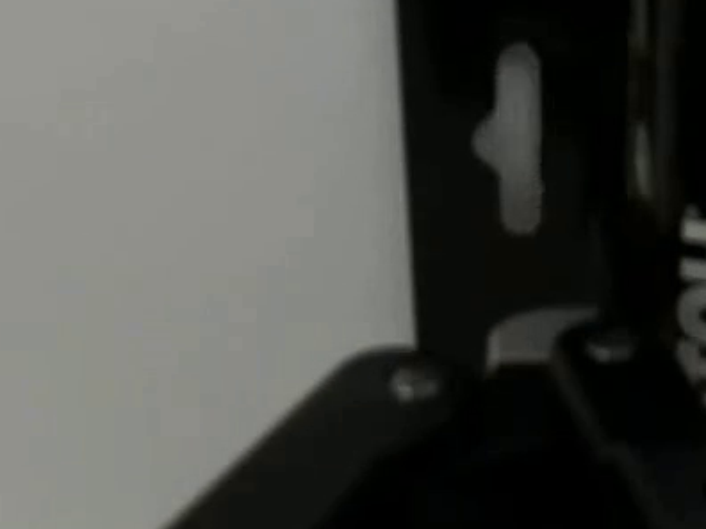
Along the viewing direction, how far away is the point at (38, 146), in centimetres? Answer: 19 cm
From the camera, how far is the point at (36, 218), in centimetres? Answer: 20 cm
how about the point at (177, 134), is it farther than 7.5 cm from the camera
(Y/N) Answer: Y
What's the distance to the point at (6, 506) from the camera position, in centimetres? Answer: 23 cm
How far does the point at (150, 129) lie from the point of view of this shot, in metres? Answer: 0.18 m
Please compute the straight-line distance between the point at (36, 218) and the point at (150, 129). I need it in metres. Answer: 0.02 m
